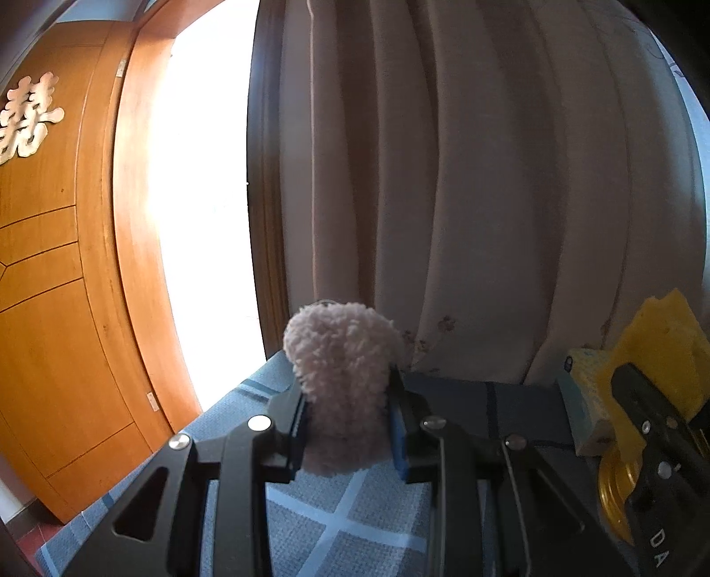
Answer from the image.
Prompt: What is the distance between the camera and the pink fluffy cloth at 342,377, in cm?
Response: about 9.7 cm

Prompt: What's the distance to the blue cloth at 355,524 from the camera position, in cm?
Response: about 13.0 cm

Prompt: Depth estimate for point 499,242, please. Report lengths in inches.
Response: about 9.3 in

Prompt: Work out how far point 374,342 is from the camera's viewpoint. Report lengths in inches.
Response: about 4.1 in

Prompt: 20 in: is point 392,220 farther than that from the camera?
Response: no

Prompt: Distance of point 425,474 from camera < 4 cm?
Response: no

